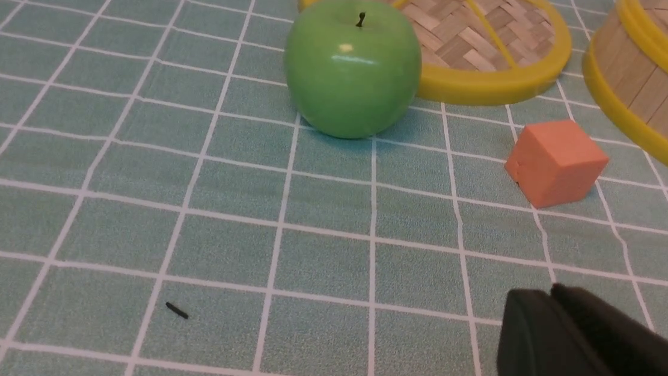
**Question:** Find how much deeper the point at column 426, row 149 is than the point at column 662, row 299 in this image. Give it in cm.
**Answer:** 4.9 cm.

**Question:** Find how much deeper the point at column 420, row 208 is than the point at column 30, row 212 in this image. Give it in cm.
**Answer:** 4.9 cm.

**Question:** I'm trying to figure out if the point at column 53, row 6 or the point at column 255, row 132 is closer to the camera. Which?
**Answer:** The point at column 255, row 132.

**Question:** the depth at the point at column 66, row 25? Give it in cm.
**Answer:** 35.6 cm.

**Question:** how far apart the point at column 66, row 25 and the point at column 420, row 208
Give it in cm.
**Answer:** 25.6 cm.

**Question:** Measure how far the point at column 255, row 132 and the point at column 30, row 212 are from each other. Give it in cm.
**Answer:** 12.3 cm.

